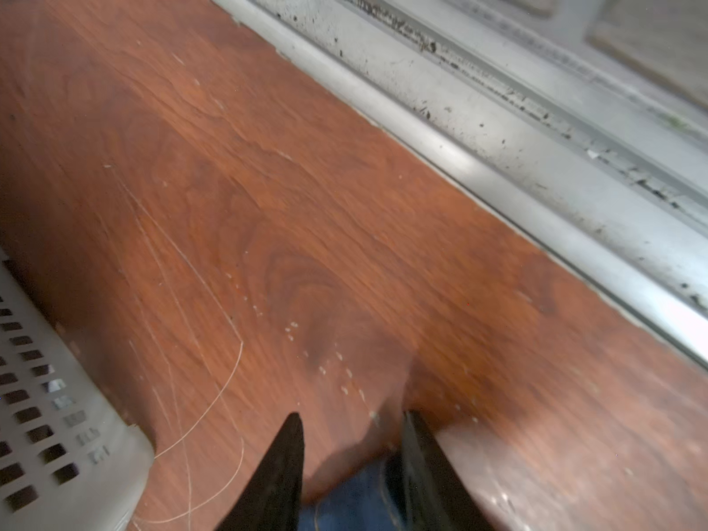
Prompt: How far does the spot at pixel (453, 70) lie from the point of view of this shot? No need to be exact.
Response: 12 centimeters

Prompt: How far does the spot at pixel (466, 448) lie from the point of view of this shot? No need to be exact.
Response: 9 centimeters

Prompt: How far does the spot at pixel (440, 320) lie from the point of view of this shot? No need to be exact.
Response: 9 centimeters

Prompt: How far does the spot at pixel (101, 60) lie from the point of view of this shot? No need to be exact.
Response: 13 centimeters

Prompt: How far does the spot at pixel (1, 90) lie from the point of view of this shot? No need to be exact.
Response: 16 centimeters

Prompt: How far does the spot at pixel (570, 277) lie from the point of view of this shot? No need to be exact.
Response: 7 centimeters

